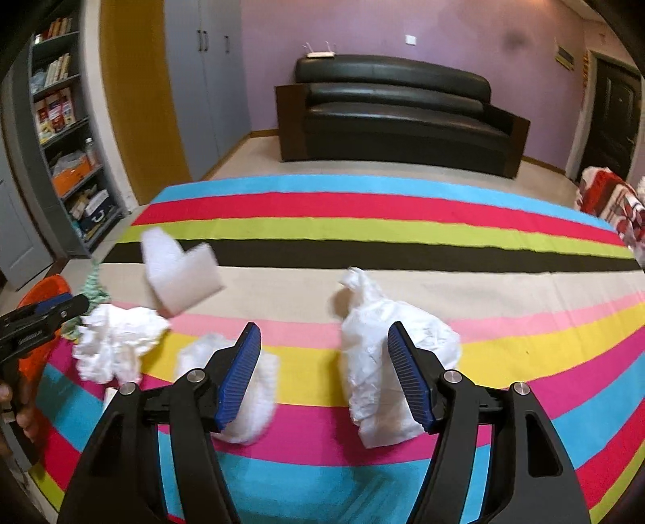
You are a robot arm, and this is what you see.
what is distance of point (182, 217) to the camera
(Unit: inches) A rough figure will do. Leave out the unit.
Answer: 13
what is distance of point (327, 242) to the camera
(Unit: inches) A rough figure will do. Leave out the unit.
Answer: 11
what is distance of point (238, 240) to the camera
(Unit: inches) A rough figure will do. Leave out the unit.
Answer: 11
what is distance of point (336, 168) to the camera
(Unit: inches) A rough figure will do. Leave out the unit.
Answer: 58
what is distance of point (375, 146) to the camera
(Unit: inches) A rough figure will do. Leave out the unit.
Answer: 58
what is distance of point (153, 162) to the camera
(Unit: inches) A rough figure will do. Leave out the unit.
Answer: 44
